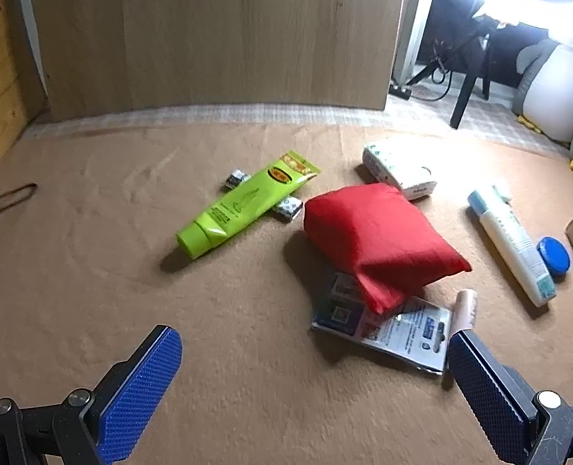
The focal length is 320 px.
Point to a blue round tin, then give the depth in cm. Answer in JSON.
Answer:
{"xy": [553, 256], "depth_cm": 26.8}

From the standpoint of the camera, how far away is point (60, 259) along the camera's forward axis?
0.274 metres

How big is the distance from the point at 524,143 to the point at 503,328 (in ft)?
1.238

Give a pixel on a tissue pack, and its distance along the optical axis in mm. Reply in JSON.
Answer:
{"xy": [397, 169], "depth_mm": 317}

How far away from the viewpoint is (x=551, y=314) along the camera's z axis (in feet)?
0.789

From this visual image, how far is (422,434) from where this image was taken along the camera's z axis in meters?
0.188

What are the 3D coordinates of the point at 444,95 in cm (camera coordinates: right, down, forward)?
(28.4, -25.2, 50.0)

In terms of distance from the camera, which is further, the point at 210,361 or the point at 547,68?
the point at 547,68

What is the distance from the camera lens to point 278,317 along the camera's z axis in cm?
24.9

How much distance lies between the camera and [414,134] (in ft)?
1.332

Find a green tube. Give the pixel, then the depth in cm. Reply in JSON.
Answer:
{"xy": [242, 203], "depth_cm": 29.7}

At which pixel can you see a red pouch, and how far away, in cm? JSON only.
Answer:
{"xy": [378, 237], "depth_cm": 23.7}

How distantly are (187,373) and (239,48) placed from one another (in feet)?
1.289

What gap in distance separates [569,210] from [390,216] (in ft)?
1.086

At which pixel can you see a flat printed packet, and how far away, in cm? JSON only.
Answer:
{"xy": [397, 329], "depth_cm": 23.2}

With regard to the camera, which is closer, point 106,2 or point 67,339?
point 67,339

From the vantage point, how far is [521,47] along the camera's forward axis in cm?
42.4

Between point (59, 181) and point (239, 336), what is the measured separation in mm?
318

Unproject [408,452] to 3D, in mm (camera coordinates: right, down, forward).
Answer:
(84, 159, 180)

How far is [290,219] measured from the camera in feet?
1.013

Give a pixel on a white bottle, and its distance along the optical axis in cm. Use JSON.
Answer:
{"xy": [513, 243], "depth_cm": 26.5}

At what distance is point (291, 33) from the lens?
372 millimetres

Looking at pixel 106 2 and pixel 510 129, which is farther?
pixel 510 129
